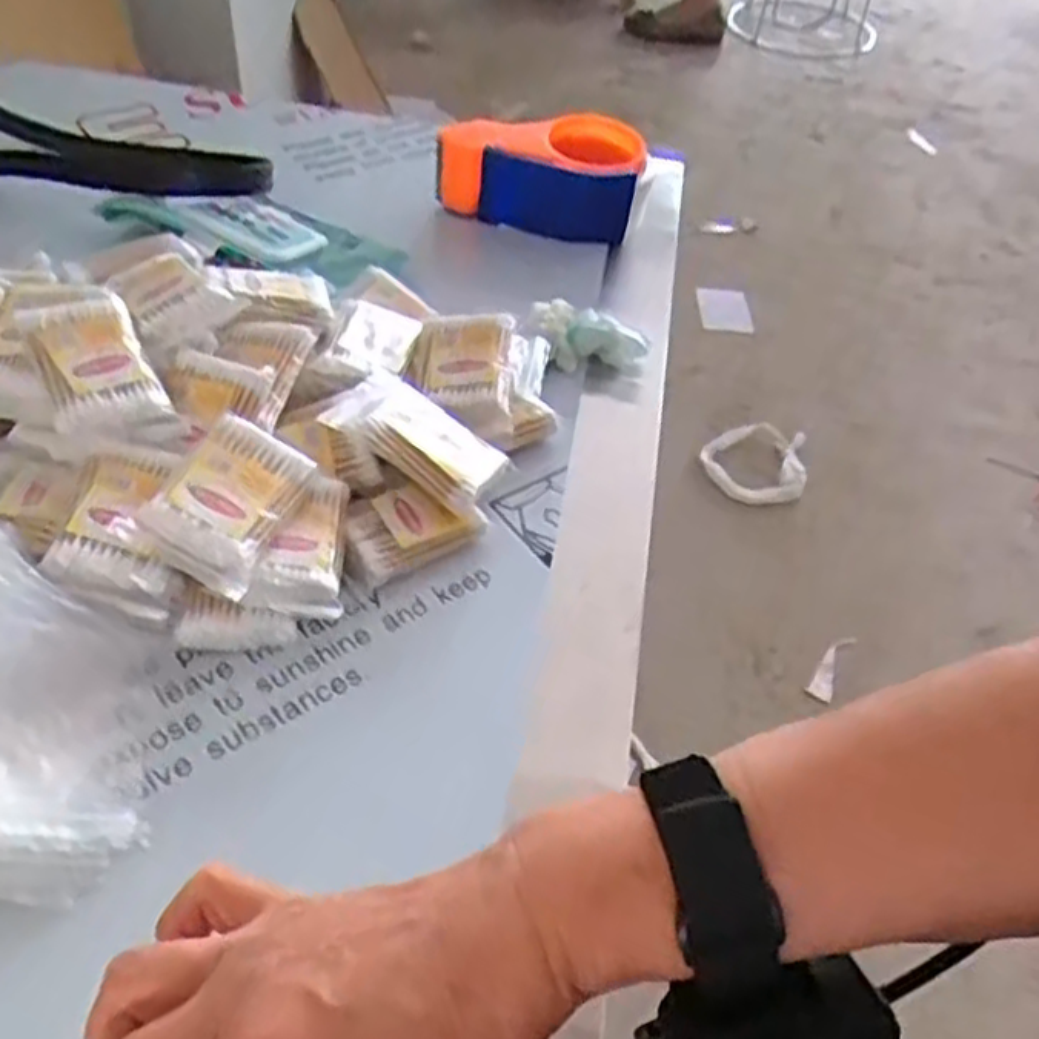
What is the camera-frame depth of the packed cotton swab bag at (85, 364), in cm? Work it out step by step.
Edges: (71, 302), (121, 429)
Real size parallel to the image plane ~ 7.0 cm
Size in pixels = sqrt((121 - 71)**2 + (429 - 302)**2) = 136 px
Focal length ~ 990 px
Distance from the camera = focal length * real size / size in pixels = 990 * 7.0 / 136 = 51.0 cm
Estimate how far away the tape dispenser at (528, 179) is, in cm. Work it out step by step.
Edges: (437, 145), (645, 169)
Real size parallel to the image plane ~ 16.4 cm
Size in pixels = sqrt((645 - 437)**2 + (169 - 145)**2) = 209 px
Distance from the camera = focal length * real size / size in pixels = 990 * 16.4 / 209 = 77.7 cm
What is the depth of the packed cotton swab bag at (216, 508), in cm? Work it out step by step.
Edges: (263, 430), (182, 571)
Real size parallel to the image plane ~ 7.8 cm
Size in pixels = sqrt((263 - 182)**2 + (571 - 430)**2) = 163 px
Distance from the camera = focal length * real size / size in pixels = 990 * 7.8 / 163 = 47.4 cm
